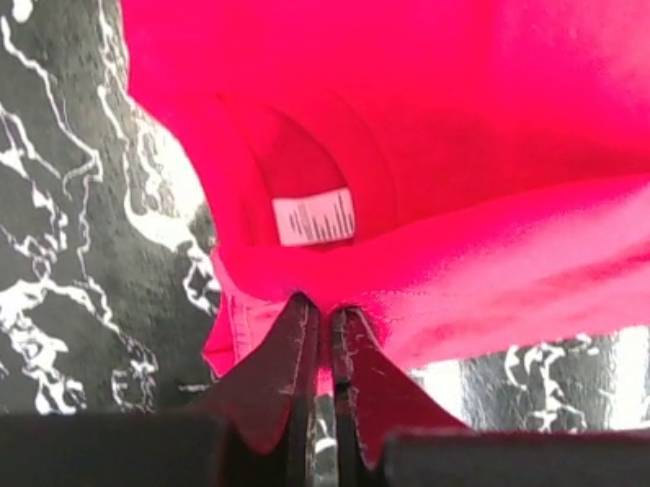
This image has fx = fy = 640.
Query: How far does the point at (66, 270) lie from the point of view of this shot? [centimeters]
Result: 30.3 cm.
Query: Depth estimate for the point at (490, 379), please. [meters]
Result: 0.352 m.
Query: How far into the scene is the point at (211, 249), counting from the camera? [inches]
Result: 11.9 in.
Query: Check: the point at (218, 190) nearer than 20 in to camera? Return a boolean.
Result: True
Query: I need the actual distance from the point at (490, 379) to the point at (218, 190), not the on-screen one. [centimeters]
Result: 18.4 cm.
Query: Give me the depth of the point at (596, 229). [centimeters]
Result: 25.7 cm.
